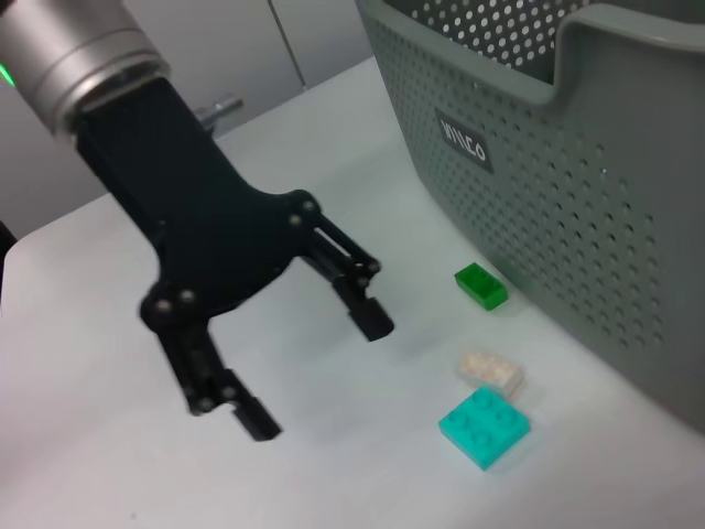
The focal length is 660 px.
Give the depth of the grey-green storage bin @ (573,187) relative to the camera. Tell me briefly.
The depth is 25.6 cm.

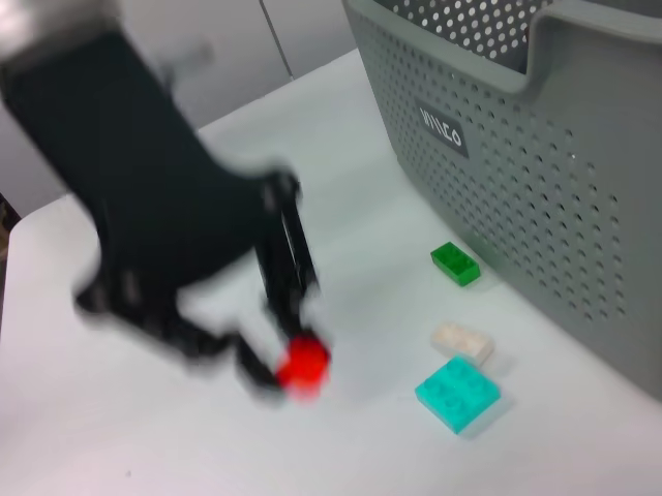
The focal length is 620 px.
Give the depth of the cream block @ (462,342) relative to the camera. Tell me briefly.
The depth is 34.9 cm.

